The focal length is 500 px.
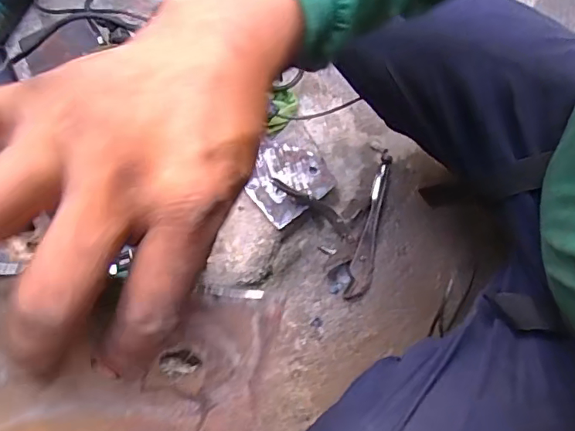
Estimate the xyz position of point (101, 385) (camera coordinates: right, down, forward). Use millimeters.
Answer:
(-77, 71, 206)

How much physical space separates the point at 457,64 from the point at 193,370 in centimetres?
40.1

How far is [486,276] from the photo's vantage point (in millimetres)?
751

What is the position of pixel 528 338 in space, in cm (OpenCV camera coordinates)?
(20.6, 10.5, 42.6)

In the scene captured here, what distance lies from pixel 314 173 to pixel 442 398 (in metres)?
0.42

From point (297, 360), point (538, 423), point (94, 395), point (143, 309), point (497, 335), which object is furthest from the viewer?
point (297, 360)

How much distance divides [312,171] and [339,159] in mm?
76

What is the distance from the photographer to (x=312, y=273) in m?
0.75

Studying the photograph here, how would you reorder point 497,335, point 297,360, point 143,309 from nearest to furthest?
1. point 143,309
2. point 497,335
3. point 297,360

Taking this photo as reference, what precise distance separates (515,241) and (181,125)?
41.6 cm

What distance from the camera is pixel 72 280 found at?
0.15 m

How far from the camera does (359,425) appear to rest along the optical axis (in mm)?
369

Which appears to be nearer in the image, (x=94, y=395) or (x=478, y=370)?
(x=94, y=395)

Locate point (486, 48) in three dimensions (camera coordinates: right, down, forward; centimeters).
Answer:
(19.1, -16.0, 47.7)

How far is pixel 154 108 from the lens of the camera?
0.551 ft

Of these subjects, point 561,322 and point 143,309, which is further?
point 561,322

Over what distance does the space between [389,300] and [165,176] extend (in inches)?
24.69

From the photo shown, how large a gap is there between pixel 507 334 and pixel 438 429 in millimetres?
122

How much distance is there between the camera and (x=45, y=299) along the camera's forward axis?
0.15 meters

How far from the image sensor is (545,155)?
476 millimetres

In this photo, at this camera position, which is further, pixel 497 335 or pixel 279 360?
pixel 279 360

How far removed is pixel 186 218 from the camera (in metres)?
0.16

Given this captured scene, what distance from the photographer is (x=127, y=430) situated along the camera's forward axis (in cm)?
21.5
